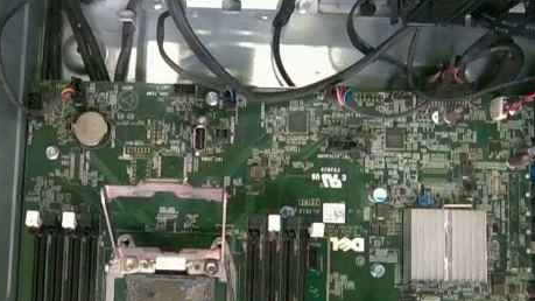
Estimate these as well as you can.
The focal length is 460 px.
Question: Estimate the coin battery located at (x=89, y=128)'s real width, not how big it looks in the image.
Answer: ~2.3 centimeters

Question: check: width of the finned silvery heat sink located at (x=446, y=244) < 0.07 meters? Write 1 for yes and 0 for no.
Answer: 1

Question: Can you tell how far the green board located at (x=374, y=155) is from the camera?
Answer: ~27.5 centimeters

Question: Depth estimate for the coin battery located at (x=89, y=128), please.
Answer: ~27.2 centimeters

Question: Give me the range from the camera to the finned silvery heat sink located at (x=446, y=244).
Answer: ~26.0 centimeters

